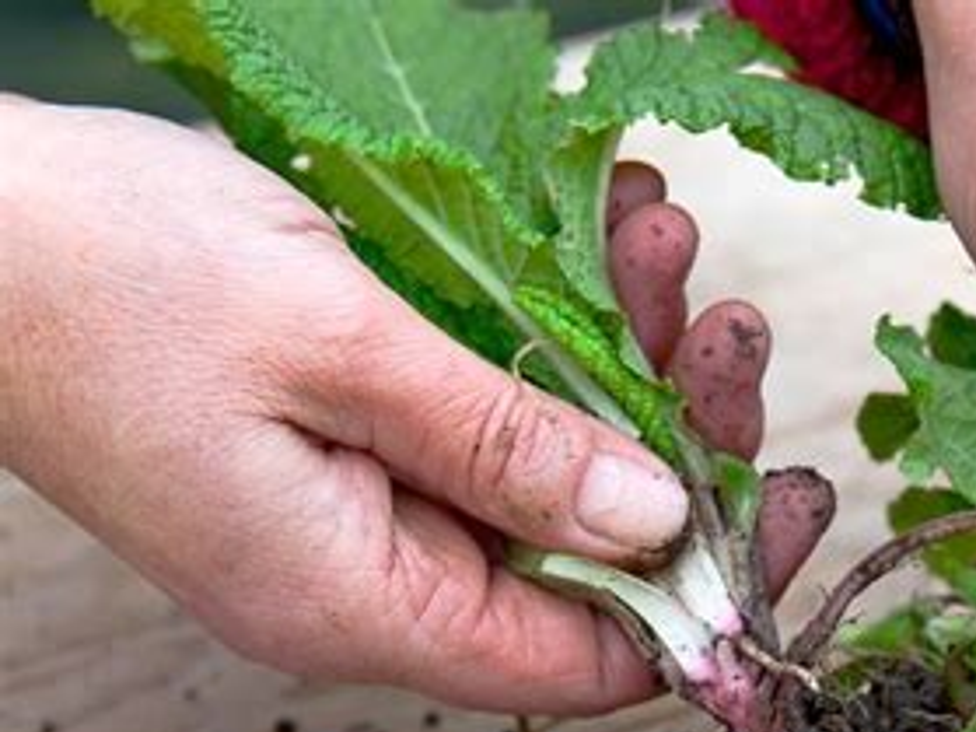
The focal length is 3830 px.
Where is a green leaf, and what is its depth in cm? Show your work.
Position in the image: (750, 110)
Edge pixels: (592, 57), (932, 173)
Size in pixels = √((932 - 592)² + (173 - 57)²) = 359 px
True size ≈ 5.8 cm
Distance = focal length × true size / size in pixels = 3830 × 5.8 / 359 = 61.9 cm
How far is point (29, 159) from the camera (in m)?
0.58
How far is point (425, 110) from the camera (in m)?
0.64
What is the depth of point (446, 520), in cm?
60.8
